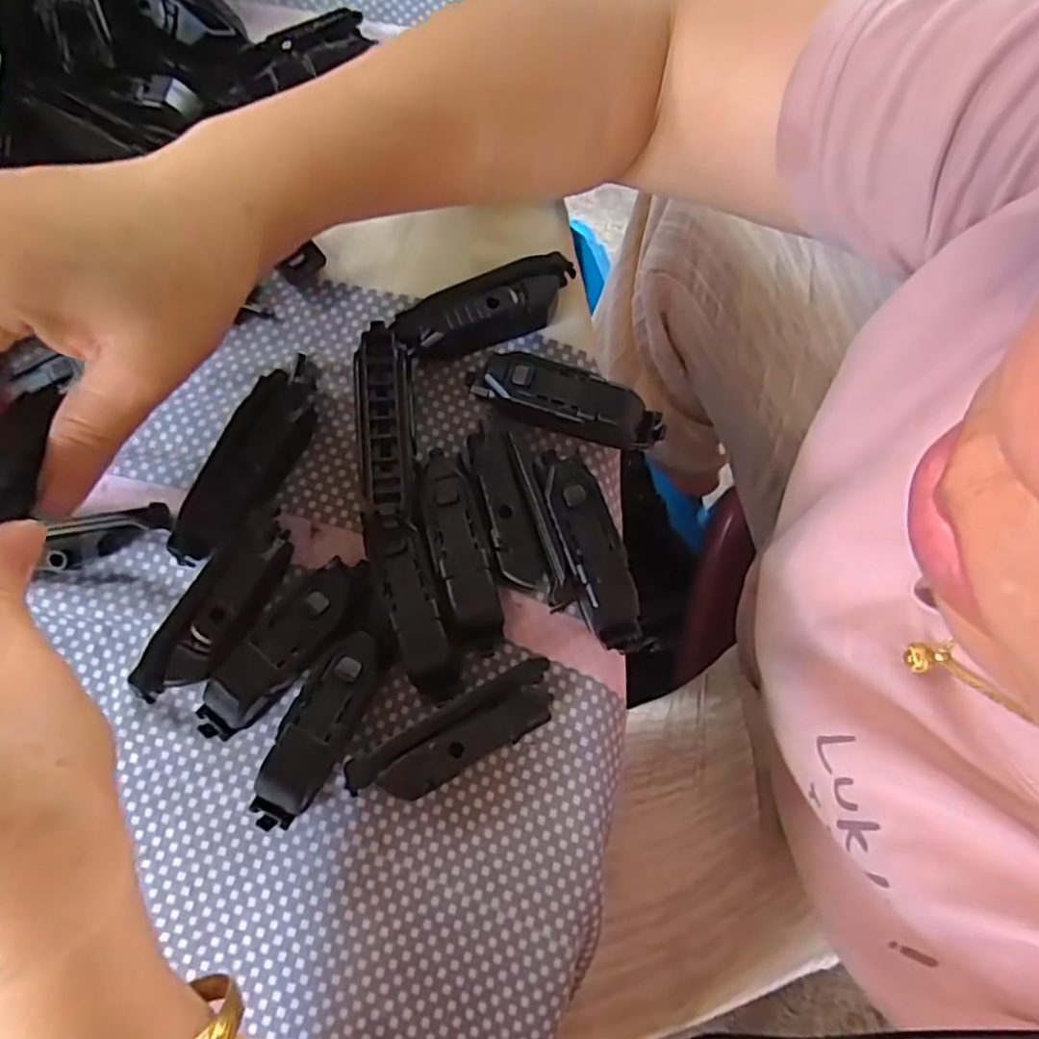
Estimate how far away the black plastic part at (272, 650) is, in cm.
24.8
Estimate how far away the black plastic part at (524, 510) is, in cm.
26.1
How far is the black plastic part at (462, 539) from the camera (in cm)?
25.7
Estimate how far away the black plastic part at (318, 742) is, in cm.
24.2
